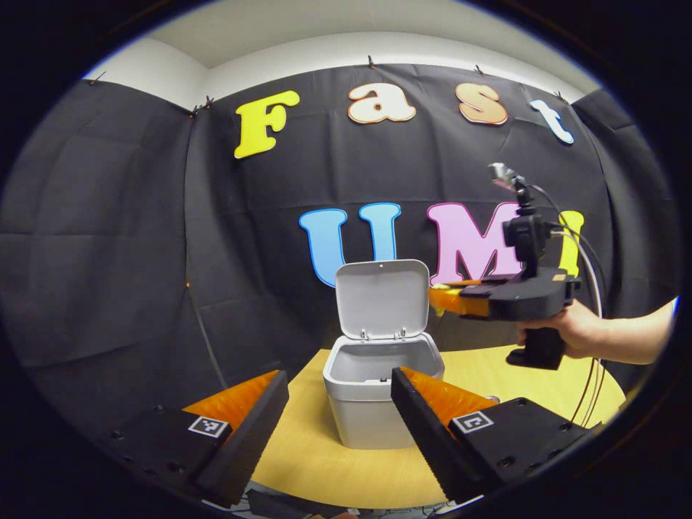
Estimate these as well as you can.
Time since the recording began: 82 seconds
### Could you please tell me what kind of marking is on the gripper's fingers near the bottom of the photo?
Small black-and-white square markers

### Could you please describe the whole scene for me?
A wide-angle view looks over a light wooden-coloured table with an open grey container on it, in front of black cloth hung with large colourful letters. On the right, a person's hand holds a black and orange gripper device with cables attached. Another pair of black and orange gripper fingers reaches in from the bottom of the view.

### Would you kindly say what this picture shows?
It shows a grey bin with its lid open on a yellowish table, with a hand holding a gripper device beside it and colourful letters on a dark backdrop.

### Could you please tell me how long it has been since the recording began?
It has been 82 seconds since the recording began.

### Quick one: depth of the spot at pixel (401,385)?
117 mm from the camera.

